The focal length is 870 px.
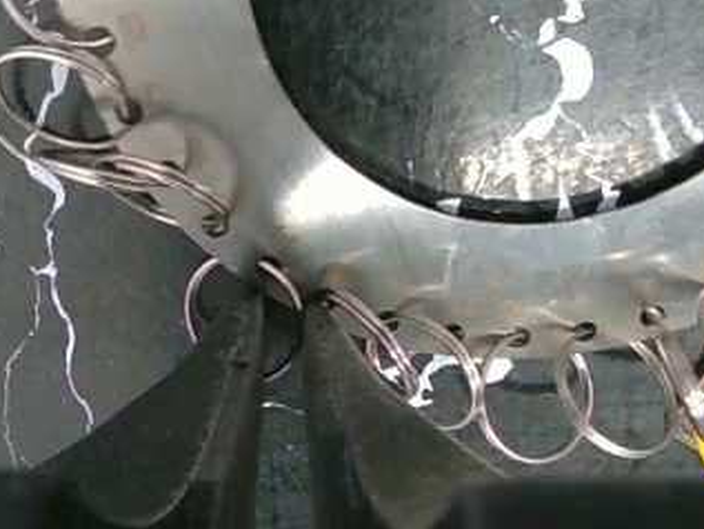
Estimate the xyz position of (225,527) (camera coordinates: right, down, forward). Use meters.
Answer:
(-0.013, 0.027, 0.091)

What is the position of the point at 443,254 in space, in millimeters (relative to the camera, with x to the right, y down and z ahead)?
(15, -2, 143)

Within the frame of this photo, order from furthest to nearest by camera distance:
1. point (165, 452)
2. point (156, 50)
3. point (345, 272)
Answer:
point (345, 272) > point (156, 50) > point (165, 452)

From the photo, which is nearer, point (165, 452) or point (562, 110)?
point (165, 452)

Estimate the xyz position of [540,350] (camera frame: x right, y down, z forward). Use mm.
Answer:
(32, 15, 153)

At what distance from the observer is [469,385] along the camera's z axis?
15.9 centimetres

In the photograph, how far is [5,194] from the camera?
14.3 centimetres

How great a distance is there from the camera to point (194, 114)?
130 millimetres

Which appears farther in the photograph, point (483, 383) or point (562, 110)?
point (483, 383)

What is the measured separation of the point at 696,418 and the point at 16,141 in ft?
0.408

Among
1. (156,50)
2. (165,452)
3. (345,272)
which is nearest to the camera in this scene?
(165,452)

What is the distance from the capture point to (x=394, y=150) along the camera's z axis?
0.454 feet

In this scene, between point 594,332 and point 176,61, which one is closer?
point 176,61

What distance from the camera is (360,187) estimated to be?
13.7cm

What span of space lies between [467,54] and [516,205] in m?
0.027

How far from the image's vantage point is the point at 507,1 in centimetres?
12.7

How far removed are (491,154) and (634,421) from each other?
61mm

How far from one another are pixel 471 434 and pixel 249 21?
88 mm

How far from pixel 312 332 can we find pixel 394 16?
1.90 inches

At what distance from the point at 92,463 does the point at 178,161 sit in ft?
0.214

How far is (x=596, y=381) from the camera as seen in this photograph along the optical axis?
16.1 centimetres

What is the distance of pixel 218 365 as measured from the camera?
4.37 inches

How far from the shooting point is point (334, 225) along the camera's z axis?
140 millimetres
